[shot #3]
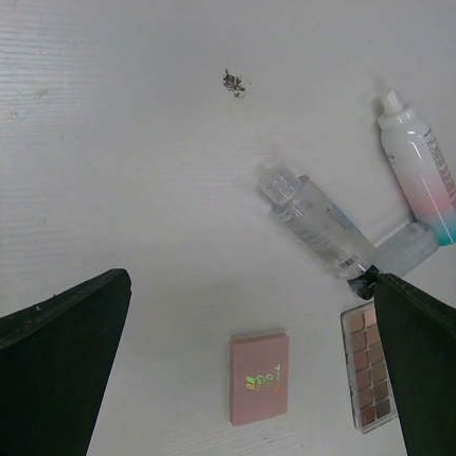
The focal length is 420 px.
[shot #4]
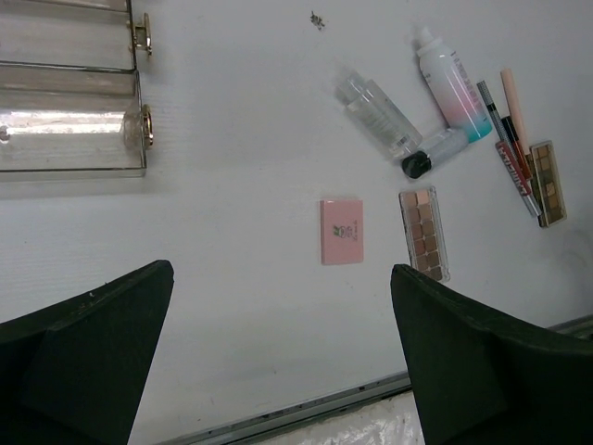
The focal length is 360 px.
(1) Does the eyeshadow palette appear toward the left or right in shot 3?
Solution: right
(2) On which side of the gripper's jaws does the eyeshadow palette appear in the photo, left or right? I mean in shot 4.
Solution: right
